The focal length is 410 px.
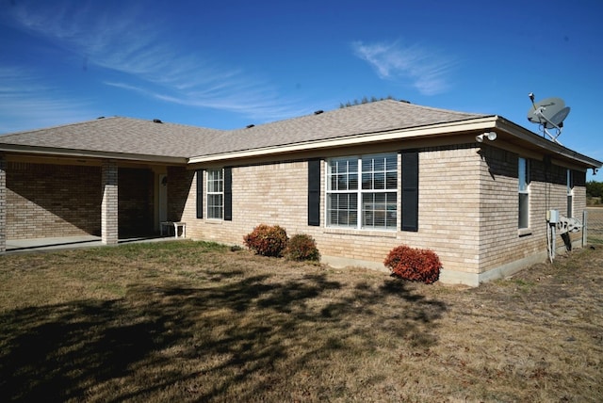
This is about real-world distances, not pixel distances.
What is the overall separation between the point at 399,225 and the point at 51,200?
12.6 meters

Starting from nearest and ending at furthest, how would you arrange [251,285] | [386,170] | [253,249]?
1. [251,285]
2. [386,170]
3. [253,249]

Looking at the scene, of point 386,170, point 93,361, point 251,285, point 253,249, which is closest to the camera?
point 93,361

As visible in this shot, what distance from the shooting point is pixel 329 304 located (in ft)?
21.0

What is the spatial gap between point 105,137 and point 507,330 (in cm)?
1319

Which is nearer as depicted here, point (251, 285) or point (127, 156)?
point (251, 285)

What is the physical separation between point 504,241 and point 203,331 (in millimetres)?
6677

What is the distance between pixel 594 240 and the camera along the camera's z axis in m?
16.9

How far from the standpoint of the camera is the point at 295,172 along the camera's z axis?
434 inches

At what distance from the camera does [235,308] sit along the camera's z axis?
608 centimetres

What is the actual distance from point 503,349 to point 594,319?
226cm

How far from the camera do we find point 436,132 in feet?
25.5

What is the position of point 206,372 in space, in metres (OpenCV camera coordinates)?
(-0.91, 1.64, 3.90)

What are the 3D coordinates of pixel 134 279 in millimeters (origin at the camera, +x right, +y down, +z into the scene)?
(-3278, 1524, 7969)

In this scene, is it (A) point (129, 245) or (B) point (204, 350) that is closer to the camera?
(B) point (204, 350)

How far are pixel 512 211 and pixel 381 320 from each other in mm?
5091

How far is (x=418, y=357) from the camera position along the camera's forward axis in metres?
4.36

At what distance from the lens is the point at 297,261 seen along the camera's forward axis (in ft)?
33.4

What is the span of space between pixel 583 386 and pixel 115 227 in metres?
12.5

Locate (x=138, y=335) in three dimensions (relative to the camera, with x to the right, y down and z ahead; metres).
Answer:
(-1.93, 1.60, 4.84)

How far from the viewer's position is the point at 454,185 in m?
7.86

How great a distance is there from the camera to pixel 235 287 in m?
7.45

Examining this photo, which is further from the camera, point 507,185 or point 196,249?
point 196,249
